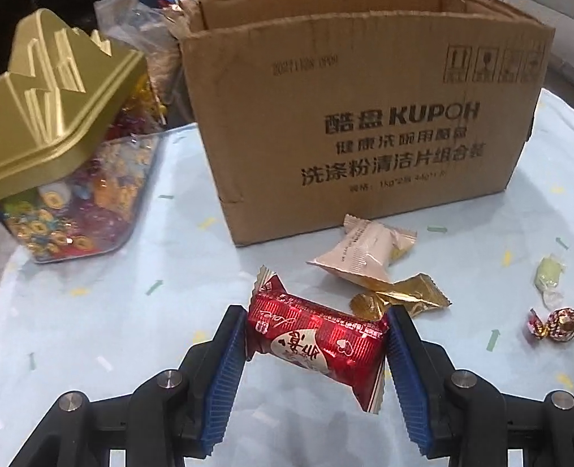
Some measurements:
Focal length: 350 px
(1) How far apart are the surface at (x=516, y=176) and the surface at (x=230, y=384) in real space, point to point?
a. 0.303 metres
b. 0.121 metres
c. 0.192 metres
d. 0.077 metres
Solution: a. 0.303 metres
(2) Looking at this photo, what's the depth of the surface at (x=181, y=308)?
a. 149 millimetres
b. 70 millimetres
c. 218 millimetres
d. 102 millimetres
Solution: c. 218 millimetres
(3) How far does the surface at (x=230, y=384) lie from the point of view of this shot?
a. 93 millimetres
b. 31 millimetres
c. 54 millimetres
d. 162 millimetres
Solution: a. 93 millimetres
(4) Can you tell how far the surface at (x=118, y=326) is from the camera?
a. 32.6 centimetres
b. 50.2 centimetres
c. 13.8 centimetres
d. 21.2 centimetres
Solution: d. 21.2 centimetres
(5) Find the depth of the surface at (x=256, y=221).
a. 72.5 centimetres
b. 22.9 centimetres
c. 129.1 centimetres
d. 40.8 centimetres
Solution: b. 22.9 centimetres
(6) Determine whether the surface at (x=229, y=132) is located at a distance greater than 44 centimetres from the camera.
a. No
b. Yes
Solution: a. No
